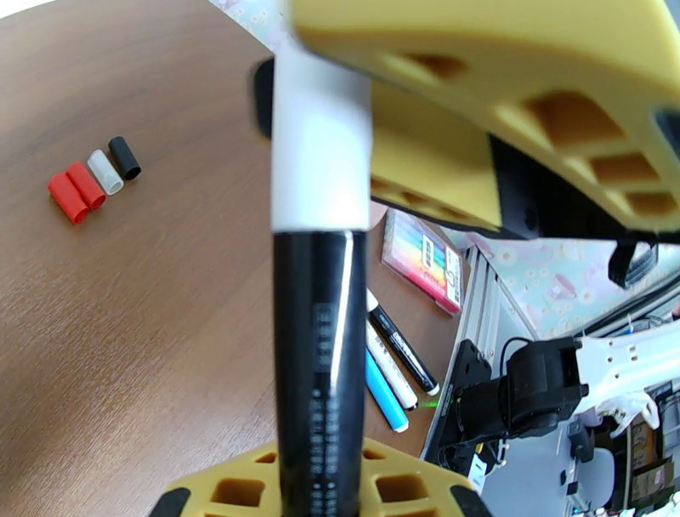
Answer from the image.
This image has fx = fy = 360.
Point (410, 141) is 8.0 in above the work surface.
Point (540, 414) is 4.5 in above the work surface.
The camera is 9.0 in above the work surface.
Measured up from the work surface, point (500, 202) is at 8.1 in.
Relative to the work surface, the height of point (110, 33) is 0.0 in.
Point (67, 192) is 0.6 in above the work surface.
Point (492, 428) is 2.1 in above the work surface.
